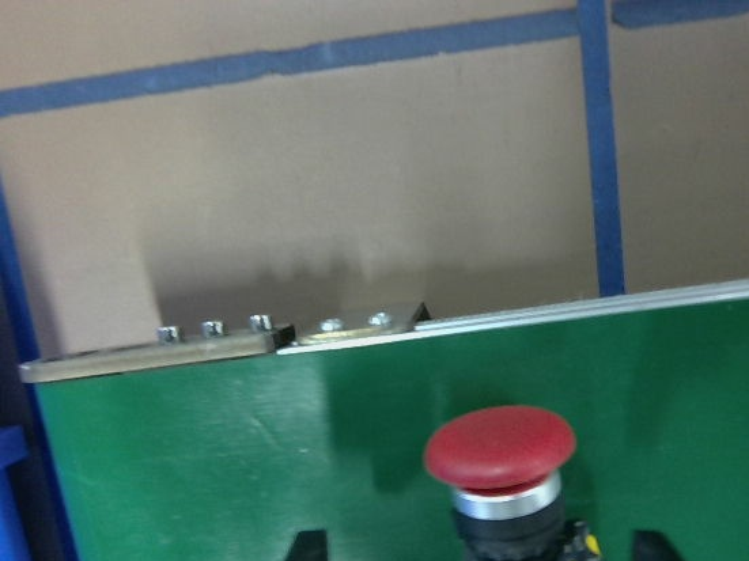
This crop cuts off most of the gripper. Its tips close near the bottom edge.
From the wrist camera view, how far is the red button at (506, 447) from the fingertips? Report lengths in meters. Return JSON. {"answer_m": 0.027}
